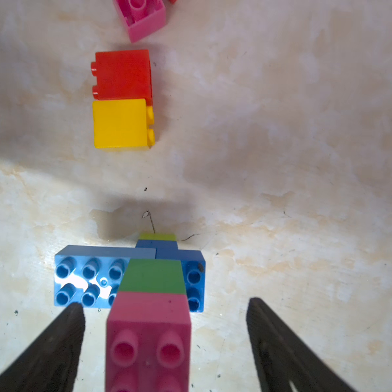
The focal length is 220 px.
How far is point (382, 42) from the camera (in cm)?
18.8
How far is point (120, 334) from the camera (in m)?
0.079
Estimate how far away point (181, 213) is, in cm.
19.5
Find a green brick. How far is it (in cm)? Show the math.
Location: (153, 276)
Endpoints: (123, 274), (183, 277)
Size in pixels = √((183 - 123)² + (277 - 274)²) = 60 px
Real size ≈ 3.1 cm
Distance from the camera = focal length × real size / size in pixels = 220 × 3.1 / 60 = 11.4 cm
